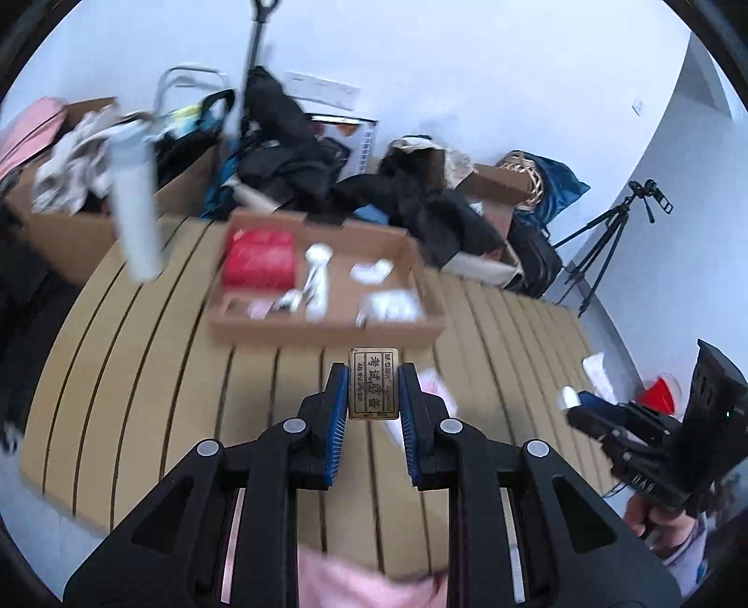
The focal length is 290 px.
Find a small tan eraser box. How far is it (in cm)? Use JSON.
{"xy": [373, 381], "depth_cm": 11.4}
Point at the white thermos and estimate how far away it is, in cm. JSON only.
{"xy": [136, 211], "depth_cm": 25.6}
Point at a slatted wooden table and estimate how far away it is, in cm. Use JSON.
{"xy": [154, 374], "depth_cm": 26.4}
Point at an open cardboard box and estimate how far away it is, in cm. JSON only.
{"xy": [323, 330], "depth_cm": 33.5}
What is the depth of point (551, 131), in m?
0.812
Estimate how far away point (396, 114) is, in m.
0.808
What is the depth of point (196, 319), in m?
0.335
